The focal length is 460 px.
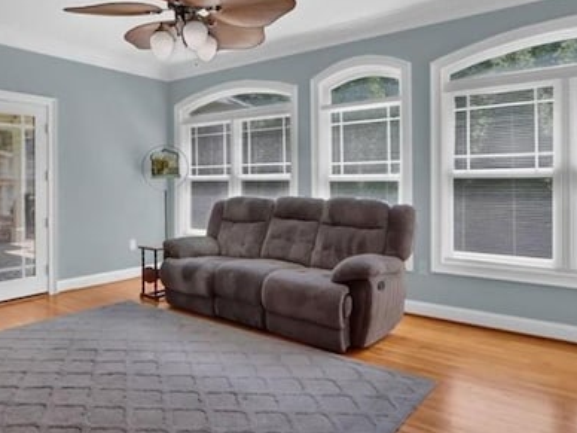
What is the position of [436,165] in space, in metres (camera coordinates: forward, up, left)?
(4.11, 0.45, -1.27)

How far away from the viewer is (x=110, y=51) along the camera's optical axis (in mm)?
5117

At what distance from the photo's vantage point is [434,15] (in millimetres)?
3970

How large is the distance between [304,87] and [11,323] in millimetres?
3526

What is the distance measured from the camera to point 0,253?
447cm

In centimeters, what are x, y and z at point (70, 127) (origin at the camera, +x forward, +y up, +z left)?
(493, 100, 242)

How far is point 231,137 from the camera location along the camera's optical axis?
562 cm

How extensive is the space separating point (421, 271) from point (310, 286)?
137 cm

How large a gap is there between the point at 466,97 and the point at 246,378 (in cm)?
289

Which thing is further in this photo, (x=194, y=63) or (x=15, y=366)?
(x=194, y=63)

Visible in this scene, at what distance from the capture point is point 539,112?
145 inches

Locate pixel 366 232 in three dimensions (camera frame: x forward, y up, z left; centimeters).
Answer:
(397, -12, -64)

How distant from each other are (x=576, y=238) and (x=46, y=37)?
16.9ft

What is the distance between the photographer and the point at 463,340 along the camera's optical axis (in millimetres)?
3687

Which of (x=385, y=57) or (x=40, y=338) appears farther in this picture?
(x=385, y=57)

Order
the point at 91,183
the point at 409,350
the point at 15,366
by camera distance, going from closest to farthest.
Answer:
the point at 15,366 → the point at 409,350 → the point at 91,183

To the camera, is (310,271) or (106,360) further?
(310,271)

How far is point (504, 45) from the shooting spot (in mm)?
3709

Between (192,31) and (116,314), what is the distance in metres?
2.72

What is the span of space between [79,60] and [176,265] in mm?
2654

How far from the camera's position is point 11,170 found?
4.48m

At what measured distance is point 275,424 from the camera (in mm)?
2332

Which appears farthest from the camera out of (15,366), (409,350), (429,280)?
(429,280)
